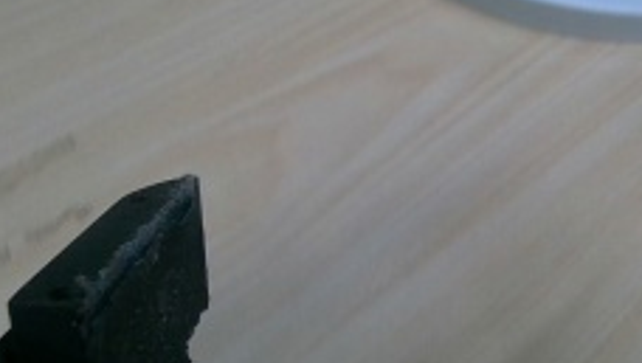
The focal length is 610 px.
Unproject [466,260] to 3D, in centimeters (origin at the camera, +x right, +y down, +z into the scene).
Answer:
(3.9, 2.1, 16.2)

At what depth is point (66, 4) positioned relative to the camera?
9.21 inches

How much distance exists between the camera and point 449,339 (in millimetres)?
150

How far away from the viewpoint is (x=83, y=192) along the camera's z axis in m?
0.184

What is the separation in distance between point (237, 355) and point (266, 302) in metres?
0.015

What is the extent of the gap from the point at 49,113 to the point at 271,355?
0.110 m

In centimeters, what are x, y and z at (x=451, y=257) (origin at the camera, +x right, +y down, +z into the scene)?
(3.6, 2.1, 16.2)

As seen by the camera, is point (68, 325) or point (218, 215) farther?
point (218, 215)

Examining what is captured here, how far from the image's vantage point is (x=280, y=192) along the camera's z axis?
17.8 centimetres

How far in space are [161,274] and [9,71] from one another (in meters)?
0.162

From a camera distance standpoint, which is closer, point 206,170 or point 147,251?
point 147,251

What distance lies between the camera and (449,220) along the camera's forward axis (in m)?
0.168

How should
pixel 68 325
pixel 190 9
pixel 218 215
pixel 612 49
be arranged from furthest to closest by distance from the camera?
pixel 190 9 → pixel 612 49 → pixel 218 215 → pixel 68 325

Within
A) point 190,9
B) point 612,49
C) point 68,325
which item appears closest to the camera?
point 68,325

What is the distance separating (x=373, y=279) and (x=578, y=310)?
0.175 ft

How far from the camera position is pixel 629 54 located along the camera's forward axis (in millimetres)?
197

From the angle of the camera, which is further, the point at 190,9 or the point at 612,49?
the point at 190,9

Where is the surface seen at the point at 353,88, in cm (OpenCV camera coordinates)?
(1.1, -3.0, 19.8)

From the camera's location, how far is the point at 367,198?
0.175m

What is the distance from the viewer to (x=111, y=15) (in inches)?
8.94

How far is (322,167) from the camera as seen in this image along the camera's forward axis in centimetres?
18.2

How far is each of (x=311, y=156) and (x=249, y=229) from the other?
1.16 inches

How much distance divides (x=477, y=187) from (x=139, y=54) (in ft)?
0.402
